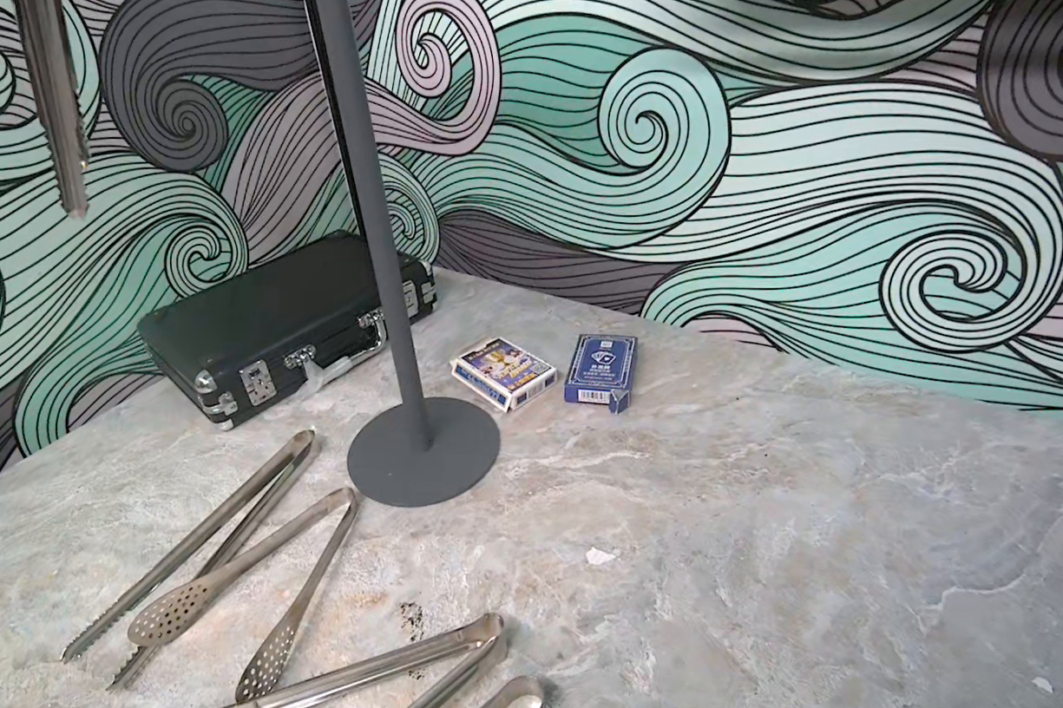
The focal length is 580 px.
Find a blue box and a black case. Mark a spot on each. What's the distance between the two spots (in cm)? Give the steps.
Blue box: at (603, 362), depth ≈ 59.9 cm
Black case: at (232, 340), depth ≈ 62.6 cm
Difference in the image plane ≈ 39.1 cm
Depth difference = 62.6 - 59.9 = 2.7 cm
Distance = sqrt(difference in the image plane^2 + depth difference^2) = sqrt(39.1^2 + 2.7^2) = 39.2 cm
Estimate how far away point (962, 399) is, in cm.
50.4
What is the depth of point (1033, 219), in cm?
44.2
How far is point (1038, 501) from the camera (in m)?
0.432
